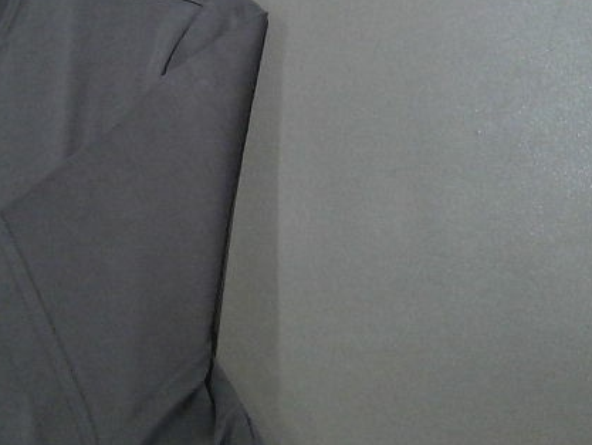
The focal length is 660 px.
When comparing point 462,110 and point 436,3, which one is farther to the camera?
point 436,3

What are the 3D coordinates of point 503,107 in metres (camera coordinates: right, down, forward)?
(0.085, -0.047, 0.270)

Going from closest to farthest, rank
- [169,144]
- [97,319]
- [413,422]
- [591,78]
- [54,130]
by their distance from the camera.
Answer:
[413,422] → [591,78] → [97,319] → [169,144] → [54,130]

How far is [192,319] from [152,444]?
0.168 feet

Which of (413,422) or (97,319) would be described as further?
(97,319)

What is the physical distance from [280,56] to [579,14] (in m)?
0.132

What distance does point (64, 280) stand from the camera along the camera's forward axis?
0.979ft

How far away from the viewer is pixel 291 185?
285 millimetres

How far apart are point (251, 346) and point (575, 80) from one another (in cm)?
17.0

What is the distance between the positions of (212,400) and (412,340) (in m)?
0.081

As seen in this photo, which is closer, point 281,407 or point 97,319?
point 281,407

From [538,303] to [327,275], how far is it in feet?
0.267

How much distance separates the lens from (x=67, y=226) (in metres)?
0.308

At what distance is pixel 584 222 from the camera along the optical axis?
0.244 meters

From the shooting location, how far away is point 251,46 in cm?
31.4

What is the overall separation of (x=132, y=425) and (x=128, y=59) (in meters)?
0.181

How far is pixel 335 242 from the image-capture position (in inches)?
10.63

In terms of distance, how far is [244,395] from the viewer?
0.847ft

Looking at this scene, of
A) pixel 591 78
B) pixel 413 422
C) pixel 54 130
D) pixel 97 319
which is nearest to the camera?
pixel 413 422

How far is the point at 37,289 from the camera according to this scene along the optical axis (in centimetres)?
30.1

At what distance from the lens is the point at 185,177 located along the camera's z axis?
0.980 feet

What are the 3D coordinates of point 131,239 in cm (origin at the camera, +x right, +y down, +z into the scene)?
(-7.4, 0.8, 29.7)

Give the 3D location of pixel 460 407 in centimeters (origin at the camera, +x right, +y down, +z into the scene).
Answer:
(5.9, 6.6, 23.4)
